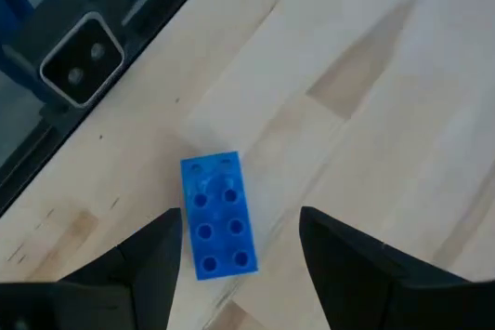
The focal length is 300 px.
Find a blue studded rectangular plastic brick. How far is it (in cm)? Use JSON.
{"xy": [221, 235], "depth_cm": 15.6}
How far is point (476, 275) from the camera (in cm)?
16.8
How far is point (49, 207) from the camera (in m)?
0.181
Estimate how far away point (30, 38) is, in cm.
14.6
